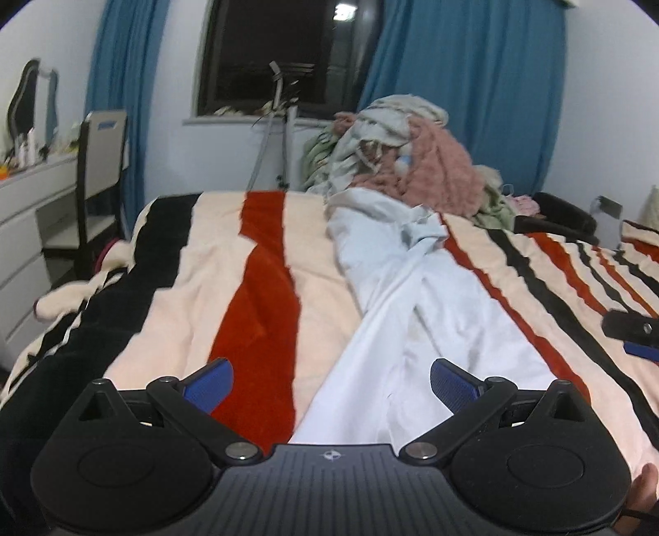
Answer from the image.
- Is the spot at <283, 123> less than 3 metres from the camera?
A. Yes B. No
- A. Yes
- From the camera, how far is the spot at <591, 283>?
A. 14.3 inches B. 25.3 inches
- B. 25.3 inches
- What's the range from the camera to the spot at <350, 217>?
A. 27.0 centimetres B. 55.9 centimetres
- B. 55.9 centimetres
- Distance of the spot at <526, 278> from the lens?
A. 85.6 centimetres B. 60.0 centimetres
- B. 60.0 centimetres
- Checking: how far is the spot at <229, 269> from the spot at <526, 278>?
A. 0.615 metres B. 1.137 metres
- A. 0.615 metres
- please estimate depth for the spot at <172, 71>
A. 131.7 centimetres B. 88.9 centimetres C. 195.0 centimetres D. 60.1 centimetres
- A. 131.7 centimetres
